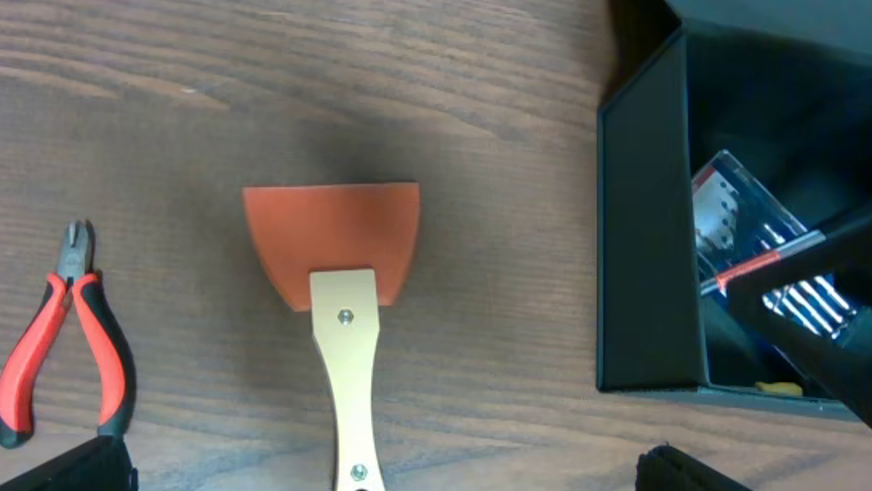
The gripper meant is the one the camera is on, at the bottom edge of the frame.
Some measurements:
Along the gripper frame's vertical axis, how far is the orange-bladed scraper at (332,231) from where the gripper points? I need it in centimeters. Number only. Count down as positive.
2.3
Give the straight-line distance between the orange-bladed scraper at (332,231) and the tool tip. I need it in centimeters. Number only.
19.7
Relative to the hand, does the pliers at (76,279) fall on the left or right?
left
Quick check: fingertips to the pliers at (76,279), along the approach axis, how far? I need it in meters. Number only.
0.158
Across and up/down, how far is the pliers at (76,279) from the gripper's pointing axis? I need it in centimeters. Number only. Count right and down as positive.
[-15.3, 3.5]
